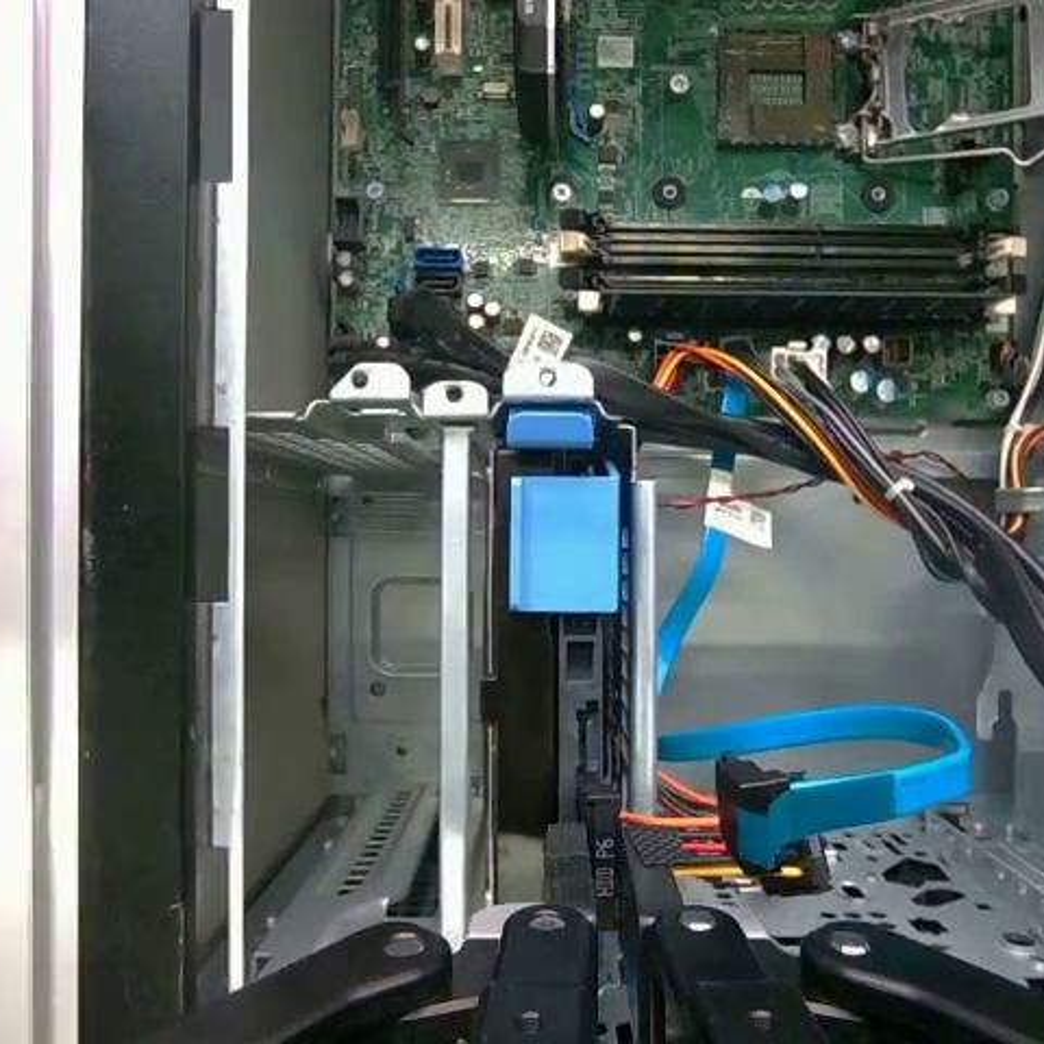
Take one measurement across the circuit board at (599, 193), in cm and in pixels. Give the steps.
True size ≈ 24.3 cm
Edges: (338, 179), (1015, 217)
Size in the image = √((1015 − 338)² + (217 − 179)²) = 678 px
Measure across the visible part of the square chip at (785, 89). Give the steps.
True size ≈ 4.1 cm
Edges: (718, 89), (834, 89)
Size in the image = 834 − 718 = 116 px
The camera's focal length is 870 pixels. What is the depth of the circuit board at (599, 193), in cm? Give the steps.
Distance from the camera = focal length × true size ÷ size in the image = 870 × 24.3 ÷ 678 = 31.2 cm
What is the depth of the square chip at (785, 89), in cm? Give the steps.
Distance from the camera = focal length × true size ÷ size in the image = 870 × 4.1 ÷ 116 = 30.7 cm
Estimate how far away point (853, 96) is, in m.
0.308
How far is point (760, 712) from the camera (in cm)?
32.5
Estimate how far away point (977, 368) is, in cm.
30.9
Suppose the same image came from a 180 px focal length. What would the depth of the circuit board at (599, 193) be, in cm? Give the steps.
Distance from the camera = focal length × true size ÷ size in the image = 180 × 24.3 ÷ 678 = 6.5 cm
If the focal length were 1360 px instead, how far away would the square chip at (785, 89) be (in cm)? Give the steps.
Distance from the camera = focal length × true size ÷ size in the image = 1360 × 4.1 ÷ 116 = 48.1 cm
